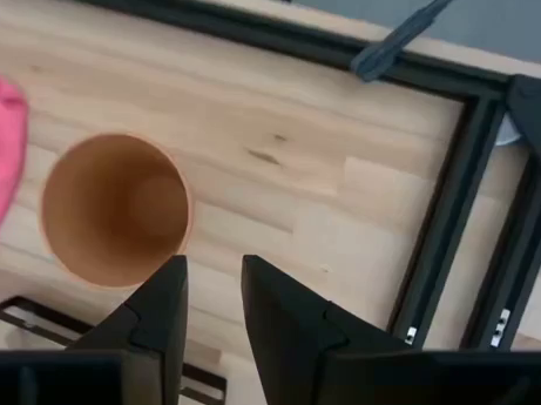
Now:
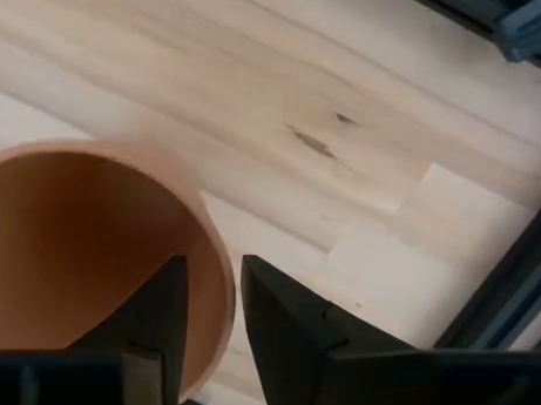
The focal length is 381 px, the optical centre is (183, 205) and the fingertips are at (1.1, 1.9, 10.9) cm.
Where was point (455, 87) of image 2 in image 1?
[348, 106]
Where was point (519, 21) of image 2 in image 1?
[358, 61]
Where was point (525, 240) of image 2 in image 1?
[431, 200]
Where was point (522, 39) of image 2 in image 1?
[365, 69]
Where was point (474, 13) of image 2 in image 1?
[337, 62]
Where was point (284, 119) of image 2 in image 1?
[242, 144]
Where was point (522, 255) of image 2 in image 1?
[432, 211]
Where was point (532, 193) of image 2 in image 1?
[425, 166]
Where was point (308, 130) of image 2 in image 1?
[257, 149]
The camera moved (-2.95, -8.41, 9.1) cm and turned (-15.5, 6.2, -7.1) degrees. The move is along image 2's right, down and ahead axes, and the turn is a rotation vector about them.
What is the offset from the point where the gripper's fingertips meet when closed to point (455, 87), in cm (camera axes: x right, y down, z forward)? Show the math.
In image 1: (348, 106)
Lens distortion: small
With the camera's turn undone = (348, 106) rotated by (15.5, -6.2, 7.1) degrees = (334, 13)
Disparity in x = 334 - 455 = -121 px
Pixels from centre = 334 - 183 = 151 px
Depth = (focal length * move right - pixels from centre * move ahead) / disparity = (381 * (-2.95) - 151 * 9.1) / (-121) = (-1123.95 - 1374.1) / (-121) = -2498.05 / (-121) = 20.6 cm
Right of the camera: about 14.9 cm
Down from the camera: about -6.5 cm
From the fingertips = (right, down, depth) - fingertips = (14.9, -6.5, 20.6) - (1.1, 1.9, 10.9) = (13.8, -8.4, 9.7) cm
Between the fingers? no
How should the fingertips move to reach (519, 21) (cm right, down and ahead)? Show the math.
In image 1: (358, 61)
Lens distortion: small
With the camera's turn undone = (358, 61) rotated by (15.5, -6.2, 7.1) degrees = (356, -38)
Disparity in x = 356 - 519 = -163 px
Pixels from centre = 356 - 183 = 173 px
Depth = (focal length * move right - pixels from centre * move ahead) / disparity = (381 * (-2.95) - 173 * 9.1) / (-163) = (-1123.95 - 1574.3) / (-163) = -2698.25 / (-163) = 16.6 cm
Right of the camera: about 14.8 cm
Down from the camera: about -8.0 cm
From the fingertips = (right, down, depth) - fingertips = (14.8, -8.0, 16.6) - (1.1, 1.9, 10.9) = (13.7, -9.9, 5.7) cm
Between the fingers? no
